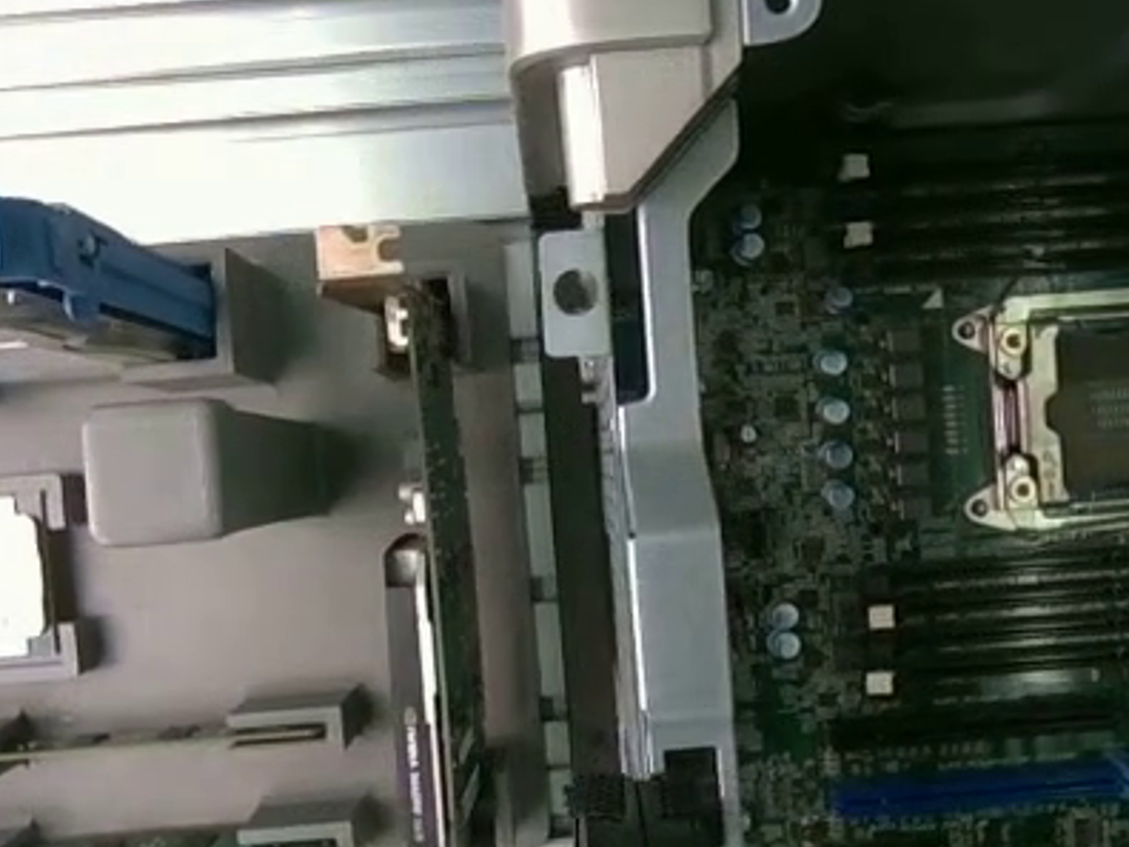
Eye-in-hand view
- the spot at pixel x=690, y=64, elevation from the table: 7 inches
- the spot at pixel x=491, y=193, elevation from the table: 0 inches
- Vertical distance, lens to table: 15 inches
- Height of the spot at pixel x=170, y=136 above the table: 0 inches
